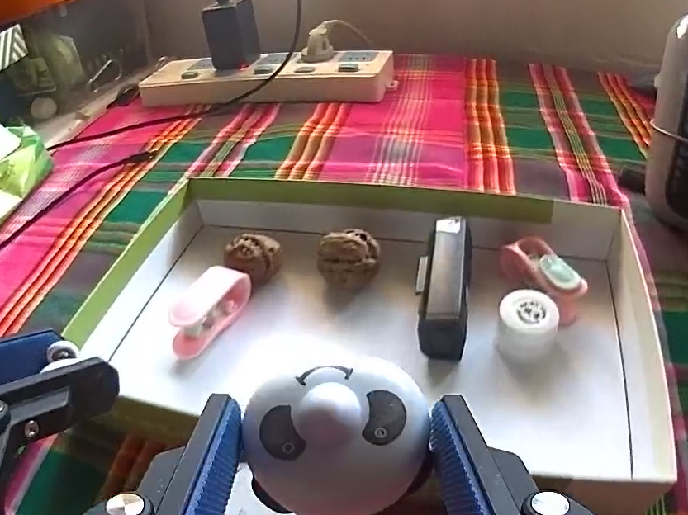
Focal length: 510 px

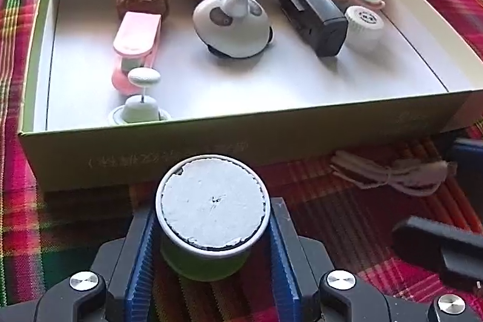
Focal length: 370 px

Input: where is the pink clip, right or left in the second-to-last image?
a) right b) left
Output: b) left
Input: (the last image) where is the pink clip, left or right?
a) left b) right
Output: a) left
